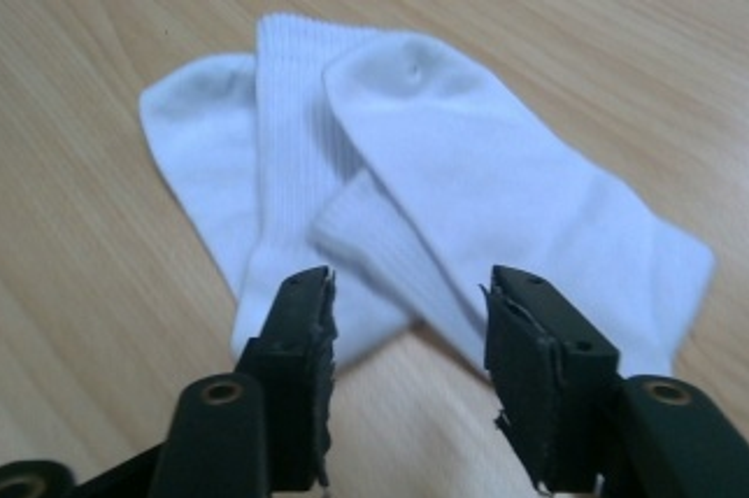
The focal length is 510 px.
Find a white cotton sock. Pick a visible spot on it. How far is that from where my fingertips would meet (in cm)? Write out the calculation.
Where the fingertips would meet: pixel (406, 317), depth ≈ 11.2 cm
White cotton sock: pixel (505, 201), depth ≈ 17.8 cm
Ahead = object depth − fingertip depth = 17.8 − 11.2 = 6.6 cm
Right of the fingertips ≈ 4.1 cm
Down from the fingertips ≈ -3.6 cm
Total distance = √(ahead² + right² + down²) = √(6.6² + 4.1² + (-3.6)²) = 8.6 cm
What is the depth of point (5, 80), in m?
0.223
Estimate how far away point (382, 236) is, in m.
0.171
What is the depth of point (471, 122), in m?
0.192
